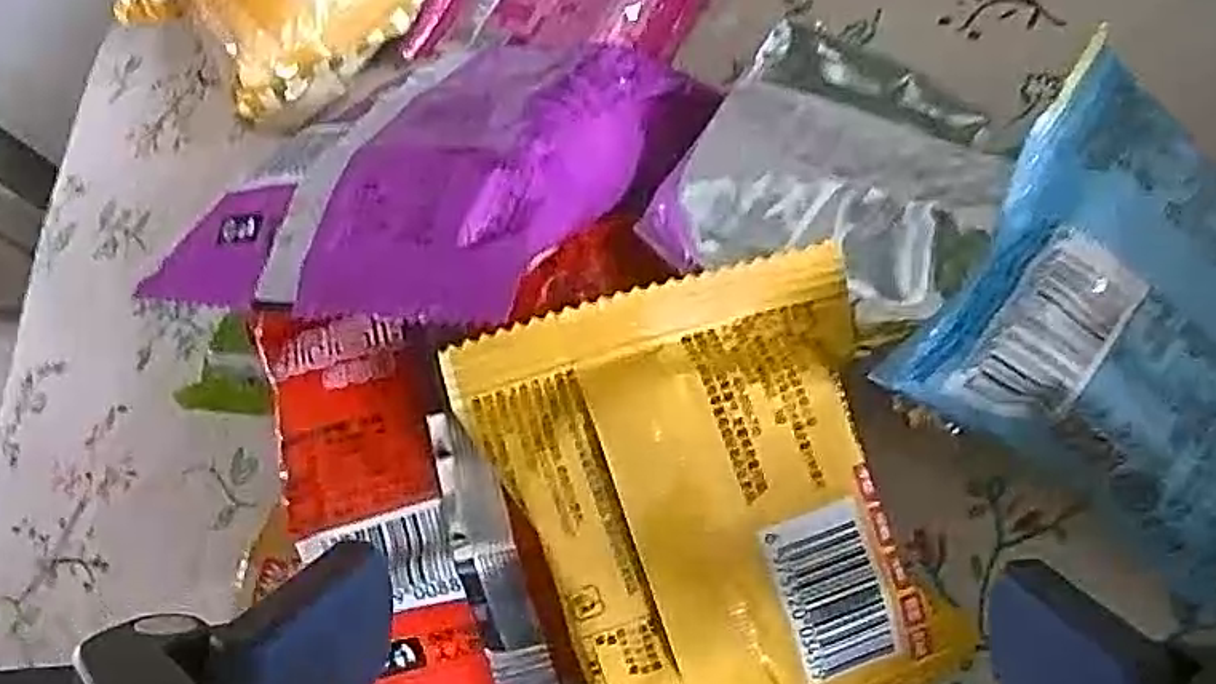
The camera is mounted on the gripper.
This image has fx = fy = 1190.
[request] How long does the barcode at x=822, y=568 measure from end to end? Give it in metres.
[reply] 0.026 m
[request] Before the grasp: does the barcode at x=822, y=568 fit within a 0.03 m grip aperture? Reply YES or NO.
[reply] YES
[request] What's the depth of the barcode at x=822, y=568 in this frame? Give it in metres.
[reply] 0.180 m
